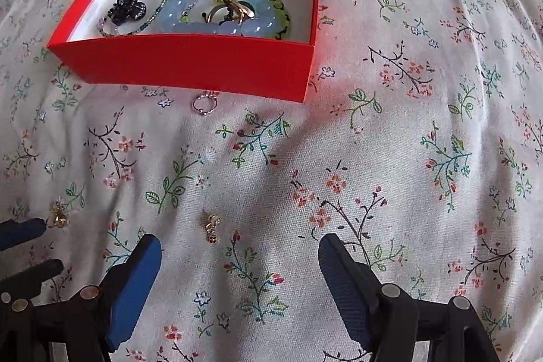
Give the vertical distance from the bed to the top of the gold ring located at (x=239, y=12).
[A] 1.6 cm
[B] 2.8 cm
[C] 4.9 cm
C
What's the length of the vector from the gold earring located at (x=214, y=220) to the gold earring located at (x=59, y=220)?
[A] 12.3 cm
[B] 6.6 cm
A
